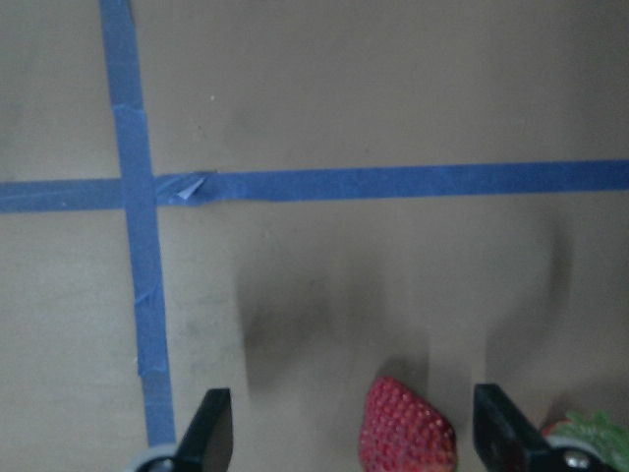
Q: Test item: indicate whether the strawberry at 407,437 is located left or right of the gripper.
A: right
